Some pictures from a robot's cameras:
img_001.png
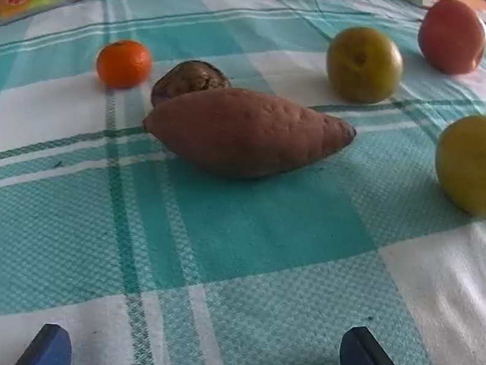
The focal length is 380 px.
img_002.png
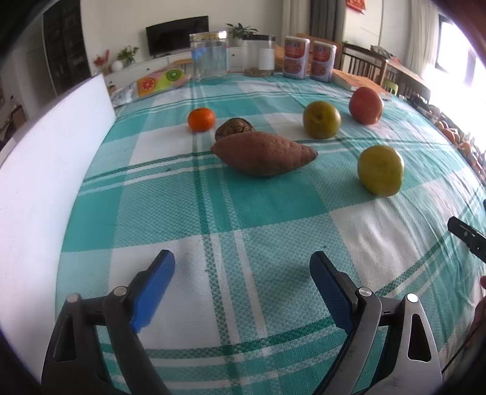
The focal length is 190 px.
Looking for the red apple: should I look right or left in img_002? Right
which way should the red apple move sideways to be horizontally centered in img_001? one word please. Left
